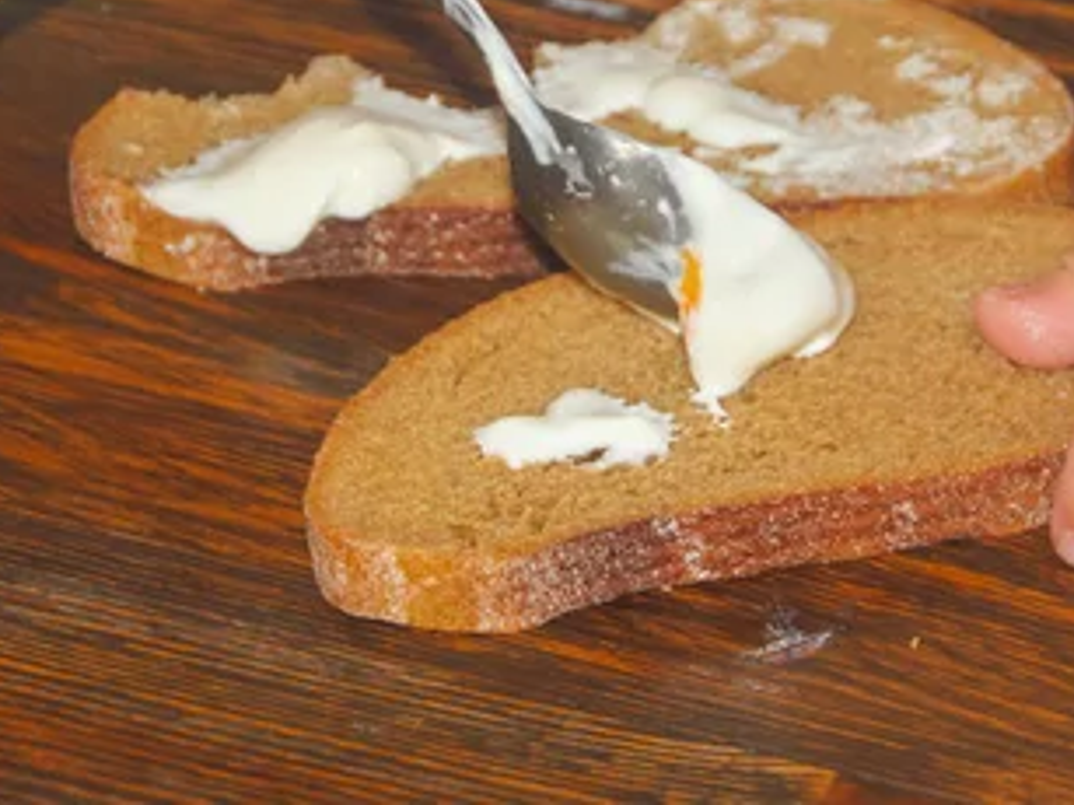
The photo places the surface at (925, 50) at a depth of 60.1 centimeters.
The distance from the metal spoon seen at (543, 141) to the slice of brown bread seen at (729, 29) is 6.6 centimeters.
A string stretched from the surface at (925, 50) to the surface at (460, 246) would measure 8.5 centimeters.
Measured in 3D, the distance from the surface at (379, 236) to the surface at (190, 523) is 6.5 centimeters.
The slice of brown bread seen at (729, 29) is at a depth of 60.1 centimeters.
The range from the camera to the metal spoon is 54.2 centimeters.
